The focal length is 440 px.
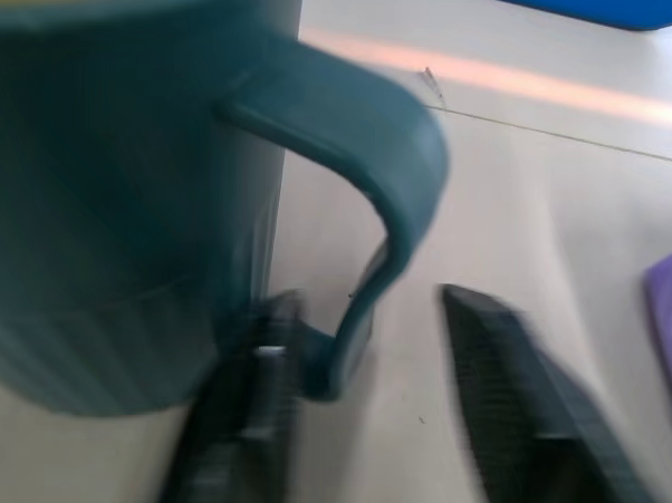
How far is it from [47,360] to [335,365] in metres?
0.053

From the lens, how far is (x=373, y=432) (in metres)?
0.103

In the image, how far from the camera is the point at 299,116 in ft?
0.177

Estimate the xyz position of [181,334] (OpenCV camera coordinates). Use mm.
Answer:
(-30, 16, 83)

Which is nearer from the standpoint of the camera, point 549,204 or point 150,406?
point 150,406

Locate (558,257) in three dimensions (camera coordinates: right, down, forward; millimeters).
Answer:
(81, 2, 162)

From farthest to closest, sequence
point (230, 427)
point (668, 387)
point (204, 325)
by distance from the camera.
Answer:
point (668, 387), point (204, 325), point (230, 427)

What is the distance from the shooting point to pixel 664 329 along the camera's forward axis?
0.147 meters

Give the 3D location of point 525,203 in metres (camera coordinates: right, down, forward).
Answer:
(0.075, -0.019, 0.176)

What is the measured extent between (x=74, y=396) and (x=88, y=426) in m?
0.012

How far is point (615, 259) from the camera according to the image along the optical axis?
0.548ft

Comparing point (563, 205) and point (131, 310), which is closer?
point (131, 310)

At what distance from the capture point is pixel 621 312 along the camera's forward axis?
0.499 ft

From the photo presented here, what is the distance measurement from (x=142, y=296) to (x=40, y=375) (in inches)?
1.29

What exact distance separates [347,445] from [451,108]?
0.158 m

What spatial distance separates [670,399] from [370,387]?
9.9cm

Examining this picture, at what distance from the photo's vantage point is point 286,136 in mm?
53

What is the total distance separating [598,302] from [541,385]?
10.6cm

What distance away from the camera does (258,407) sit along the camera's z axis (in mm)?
62

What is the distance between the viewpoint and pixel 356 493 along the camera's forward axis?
3.73 inches

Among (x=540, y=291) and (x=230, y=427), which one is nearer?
(x=230, y=427)

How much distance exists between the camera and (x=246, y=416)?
61 mm

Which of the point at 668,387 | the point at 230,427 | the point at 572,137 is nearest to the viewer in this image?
the point at 230,427
